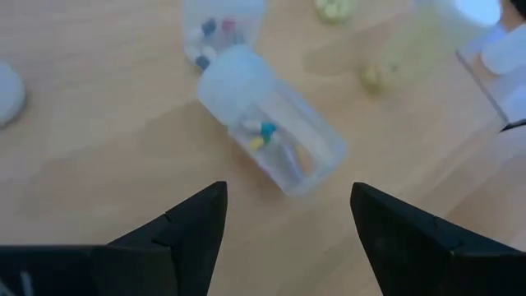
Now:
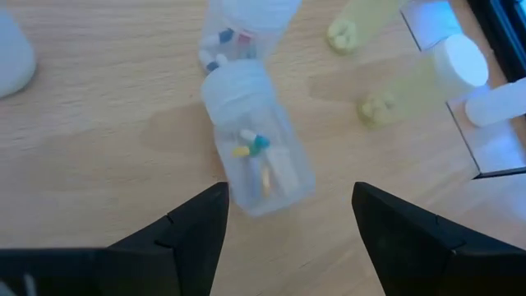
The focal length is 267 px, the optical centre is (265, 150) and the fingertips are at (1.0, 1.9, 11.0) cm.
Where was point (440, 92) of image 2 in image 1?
[450, 39]
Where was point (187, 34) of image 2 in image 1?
[171, 33]
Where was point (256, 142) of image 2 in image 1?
[263, 131]
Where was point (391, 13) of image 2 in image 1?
out of view
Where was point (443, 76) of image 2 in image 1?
[451, 20]
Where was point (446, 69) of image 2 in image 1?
[451, 13]
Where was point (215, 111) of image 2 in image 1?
[216, 107]
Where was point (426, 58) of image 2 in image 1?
[426, 6]
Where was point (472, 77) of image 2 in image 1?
[482, 15]
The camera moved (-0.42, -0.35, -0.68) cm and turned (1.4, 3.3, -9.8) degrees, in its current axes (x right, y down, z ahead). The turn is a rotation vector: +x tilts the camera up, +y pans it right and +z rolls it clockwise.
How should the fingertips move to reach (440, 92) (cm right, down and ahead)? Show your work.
Same point in image 1: (450, 39)
Lens distortion: small, but the parallax is too slight for a reliable depth
Estimated depth ≈ 12.7 cm
Right of the camera ≈ 8.5 cm
Down from the camera ≈ -2.8 cm
Offset = (right, down, depth) - fingertips = (8.5, -2.8, 12.7) - (1.0, 1.9, 11.0) = (7.5, -4.7, 1.7) cm
If I closed now, would that point be between the fingertips? no
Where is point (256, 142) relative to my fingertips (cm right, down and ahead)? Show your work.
Same point in image 1: (263, 131)
Lens distortion: small
Without the rotation = (263, 131) rotated by (-1.4, -3.3, 9.8) degrees = (250, 136)
Shift in x = 250 - 256 = -6 px, too small to triangulate
Estimated depth ≈ 10.4 cm
Right of the camera = (x - centre x) × depth / focal length = (256 - 265) × 10.4 / 267 = -0.4 cm
Down from the camera = (y - centre y) × depth / focal length = (142 - 150) × 10.4 / 267 = -0.3 cm
Offset = (right, down, depth) - fingertips = (-0.4, -0.3, 10.4) - (1.0, 1.9, 11.0) = (-1.4, -2.2, -0.6) cm
If I closed now, would that point be between the fingertips? no
